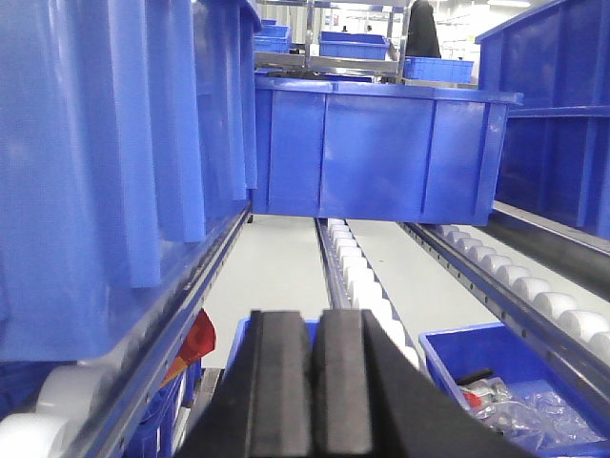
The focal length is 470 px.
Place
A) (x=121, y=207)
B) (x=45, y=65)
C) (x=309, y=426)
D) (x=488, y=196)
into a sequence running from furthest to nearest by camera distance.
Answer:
1. (x=488, y=196)
2. (x=121, y=207)
3. (x=45, y=65)
4. (x=309, y=426)

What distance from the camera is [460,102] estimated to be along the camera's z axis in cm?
58.6

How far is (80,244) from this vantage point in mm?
181

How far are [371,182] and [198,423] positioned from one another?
1.813 ft

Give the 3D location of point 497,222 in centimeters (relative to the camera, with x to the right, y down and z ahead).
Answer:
(26.5, 1.0, 63.7)

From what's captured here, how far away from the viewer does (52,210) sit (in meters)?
0.17

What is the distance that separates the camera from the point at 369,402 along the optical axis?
0.08m

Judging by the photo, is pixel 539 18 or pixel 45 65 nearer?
pixel 45 65

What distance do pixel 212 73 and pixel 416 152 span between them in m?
0.32

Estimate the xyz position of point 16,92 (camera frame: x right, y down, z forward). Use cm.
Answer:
(-9.7, -4.2, 16.3)

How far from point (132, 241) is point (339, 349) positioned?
14.5cm

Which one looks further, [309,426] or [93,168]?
[93,168]

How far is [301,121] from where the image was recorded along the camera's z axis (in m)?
0.59

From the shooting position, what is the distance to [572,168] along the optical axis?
600mm

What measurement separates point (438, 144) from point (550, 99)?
0.715 ft

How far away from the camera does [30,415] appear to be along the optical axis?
213 mm

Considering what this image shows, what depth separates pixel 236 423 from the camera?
7.4 centimetres

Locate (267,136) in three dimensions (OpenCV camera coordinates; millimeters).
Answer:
(-43, -100, 599)

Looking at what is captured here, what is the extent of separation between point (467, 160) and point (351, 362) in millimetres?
563

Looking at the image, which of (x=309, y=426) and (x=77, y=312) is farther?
(x=77, y=312)

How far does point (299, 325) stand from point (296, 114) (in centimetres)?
50.8

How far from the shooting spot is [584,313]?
14.27 inches

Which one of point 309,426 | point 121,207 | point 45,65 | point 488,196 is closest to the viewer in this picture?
point 309,426
